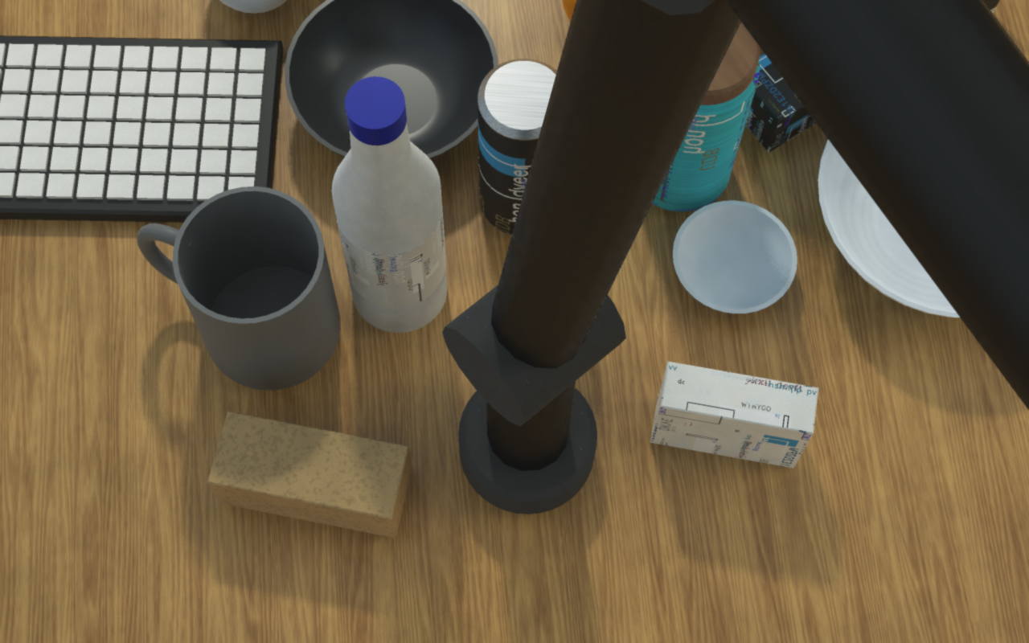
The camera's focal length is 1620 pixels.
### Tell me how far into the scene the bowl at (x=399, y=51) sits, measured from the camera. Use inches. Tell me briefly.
The depth of the bowl at (x=399, y=51) is 42.4 in.

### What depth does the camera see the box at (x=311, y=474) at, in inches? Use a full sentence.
From the lens, the box at (x=311, y=474) is about 36.4 in away.

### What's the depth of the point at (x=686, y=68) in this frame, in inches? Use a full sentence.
From the look of it, the point at (x=686, y=68) is 18.3 in from the camera.

